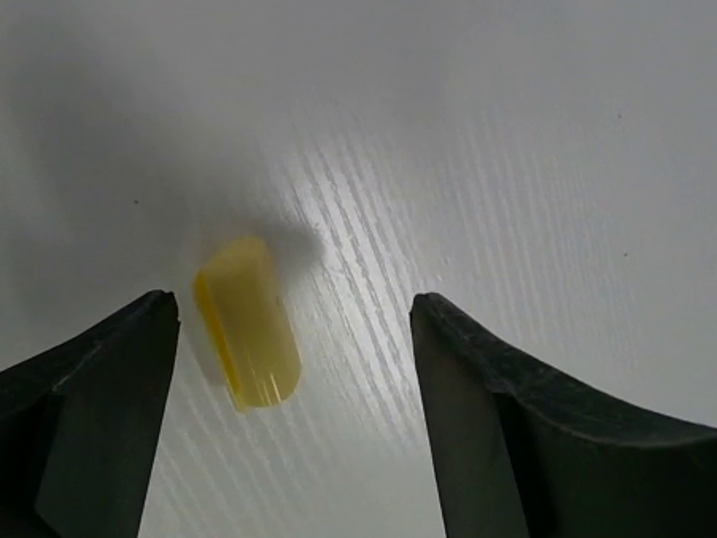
**Question:** How much distance separates the camera from pixel (706, 31)?
A) 40.7 cm
B) 21.3 cm
**Answer:** B

**Question:** What's the depth of pixel (587, 226) in this frame?
A) 36.2 cm
B) 21.2 cm
C) 12.4 cm
**Answer:** B

**Question:** distance from pixel (587, 226) to pixel (706, 31)?
A) 37.1 cm
B) 17.0 cm
C) 7.8 cm
**Answer:** C

**Question:** Of pixel (625, 385) and pixel (574, 384), which sits deeper in the scene?
A) pixel (625, 385)
B) pixel (574, 384)
**Answer:** A

